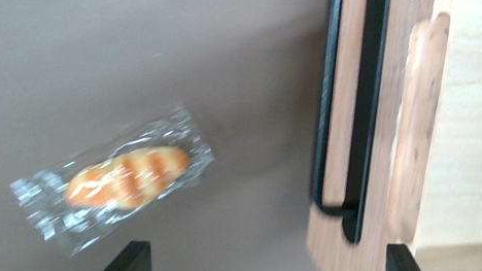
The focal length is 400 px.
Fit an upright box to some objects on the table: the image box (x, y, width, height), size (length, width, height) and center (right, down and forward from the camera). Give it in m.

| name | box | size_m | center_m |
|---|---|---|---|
| plastic wrapped bread | [11, 109, 201, 146] | [0.202, 0.099, 0.044] | [-0.132, 0.055, 0.467] |

